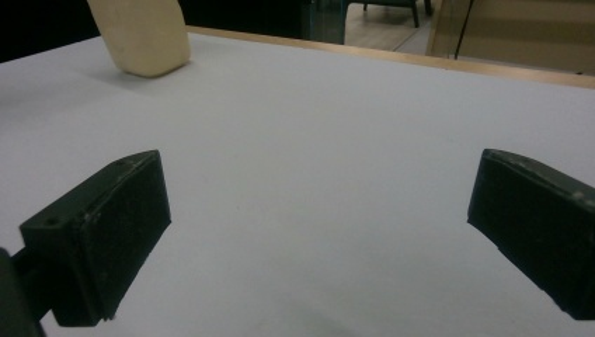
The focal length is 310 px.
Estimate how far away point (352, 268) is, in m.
0.163
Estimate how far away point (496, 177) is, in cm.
8.2
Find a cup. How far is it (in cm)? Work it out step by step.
Pixel: (141, 35)
Endpoints: (103, 39), (188, 39)
Span in pixels = 188 - 103 = 85 px
Actual span: about 10.3 cm
Distance = focal length * actual span / span in pixels = 310 * 10.3 / 85 = 37.6 cm
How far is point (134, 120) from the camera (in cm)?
31.0
